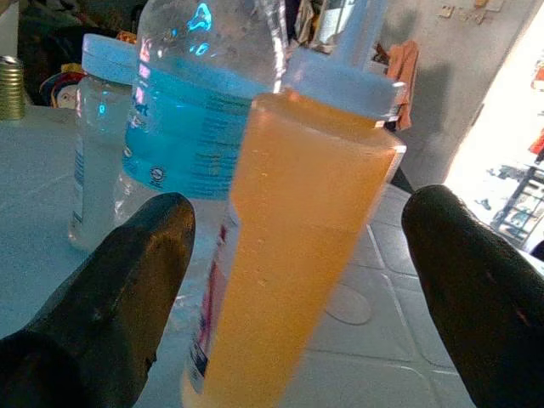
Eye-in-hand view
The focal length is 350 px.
* **which farther the point at 348,167 vs the point at 124,150:** The point at 124,150.
* **depth of the point at 290,356:** 5 inches.
* **orange bottle pixel:** 290,246
